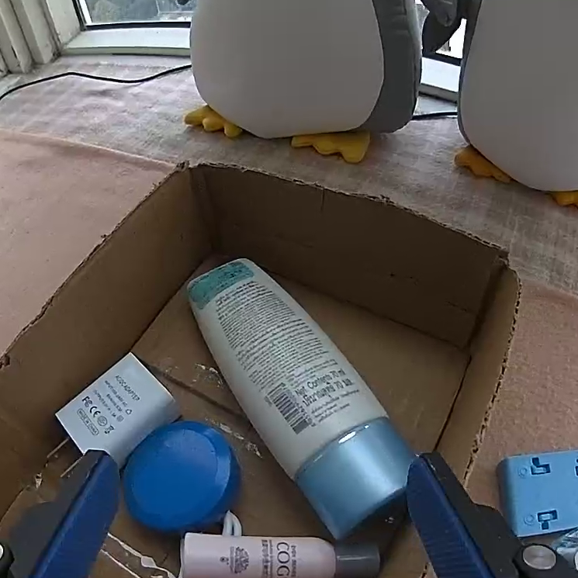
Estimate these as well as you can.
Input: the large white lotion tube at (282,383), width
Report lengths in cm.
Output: 4.6
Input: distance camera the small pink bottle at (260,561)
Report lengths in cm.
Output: 15.1
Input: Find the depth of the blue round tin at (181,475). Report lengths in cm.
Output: 18.0
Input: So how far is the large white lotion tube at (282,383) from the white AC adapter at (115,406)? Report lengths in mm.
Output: 73
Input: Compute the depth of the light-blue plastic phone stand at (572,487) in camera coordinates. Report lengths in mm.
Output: 169
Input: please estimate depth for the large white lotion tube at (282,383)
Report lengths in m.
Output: 0.183
